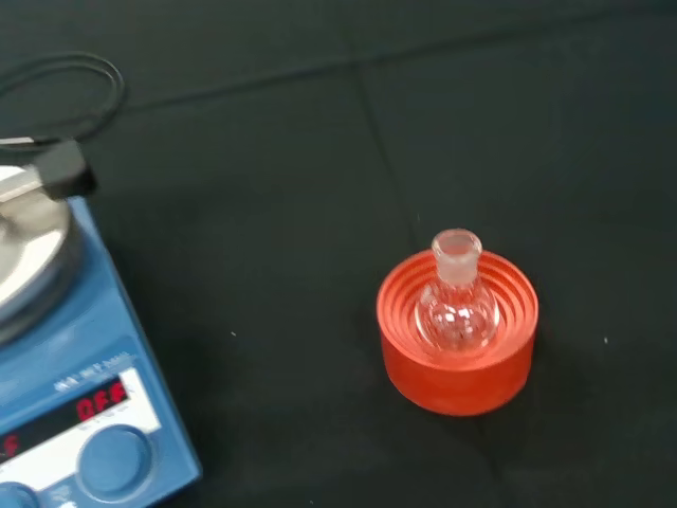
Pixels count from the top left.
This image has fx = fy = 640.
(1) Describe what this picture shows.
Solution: A small clear round-bottom flask sits in a red ribbed holder on a dark surface, with part of a blue hot plate with a red digital display at the left.
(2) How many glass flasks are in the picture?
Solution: There is one glass flask.
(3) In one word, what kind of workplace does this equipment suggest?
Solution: Laboratory
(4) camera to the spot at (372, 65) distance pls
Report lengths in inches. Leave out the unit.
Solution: 25.3
